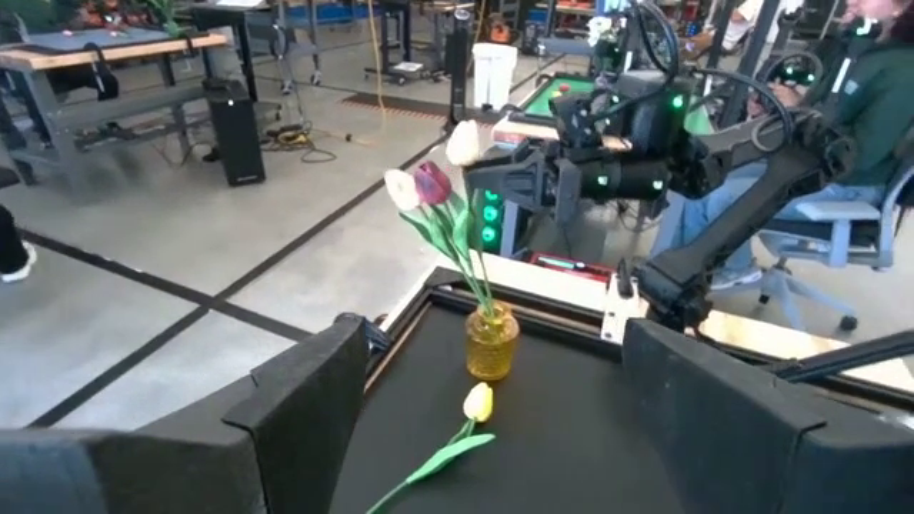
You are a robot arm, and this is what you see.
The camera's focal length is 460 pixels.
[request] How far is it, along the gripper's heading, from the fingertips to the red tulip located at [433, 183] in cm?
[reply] 35.2
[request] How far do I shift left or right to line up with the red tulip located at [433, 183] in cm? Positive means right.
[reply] -3.7
